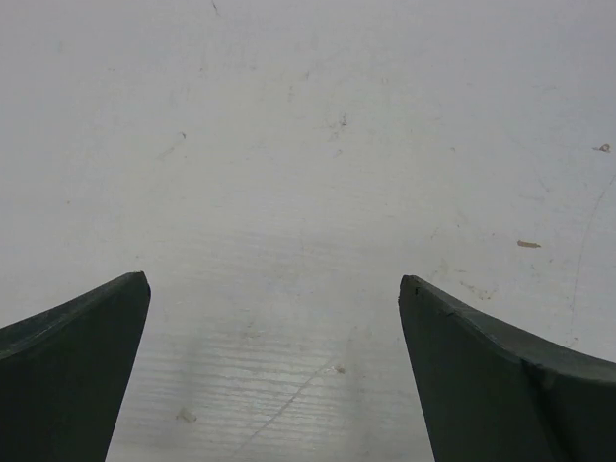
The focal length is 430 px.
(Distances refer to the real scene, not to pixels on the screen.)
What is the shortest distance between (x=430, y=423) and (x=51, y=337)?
0.324ft

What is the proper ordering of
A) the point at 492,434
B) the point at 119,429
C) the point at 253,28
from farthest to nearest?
the point at 253,28, the point at 119,429, the point at 492,434

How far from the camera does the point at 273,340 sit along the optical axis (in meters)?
0.199

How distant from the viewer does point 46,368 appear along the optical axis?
0.084 metres

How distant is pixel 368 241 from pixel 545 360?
151 millimetres

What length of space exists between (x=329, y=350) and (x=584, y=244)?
15.3cm

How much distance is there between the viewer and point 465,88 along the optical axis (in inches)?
11.20

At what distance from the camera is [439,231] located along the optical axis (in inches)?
9.19

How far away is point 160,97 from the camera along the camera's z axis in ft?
0.858

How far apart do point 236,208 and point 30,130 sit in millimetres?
134

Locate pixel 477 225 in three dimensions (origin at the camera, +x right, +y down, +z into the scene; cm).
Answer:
(9.2, -0.3, 23.7)

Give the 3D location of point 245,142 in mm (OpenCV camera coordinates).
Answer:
(-37, -52, 250)

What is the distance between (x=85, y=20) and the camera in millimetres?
288

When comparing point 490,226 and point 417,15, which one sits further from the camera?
point 417,15

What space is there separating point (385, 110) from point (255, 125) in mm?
82

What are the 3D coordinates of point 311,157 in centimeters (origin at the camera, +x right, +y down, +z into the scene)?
(0.2, -4.3, 24.9)

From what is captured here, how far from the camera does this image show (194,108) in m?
0.259

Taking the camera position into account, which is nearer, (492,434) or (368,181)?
(492,434)

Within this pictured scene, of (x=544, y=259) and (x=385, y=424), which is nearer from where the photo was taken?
(x=385, y=424)

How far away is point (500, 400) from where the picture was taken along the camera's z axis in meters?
0.081

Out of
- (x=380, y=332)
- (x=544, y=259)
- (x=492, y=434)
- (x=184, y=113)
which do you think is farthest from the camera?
(x=184, y=113)

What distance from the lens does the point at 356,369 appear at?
197 mm
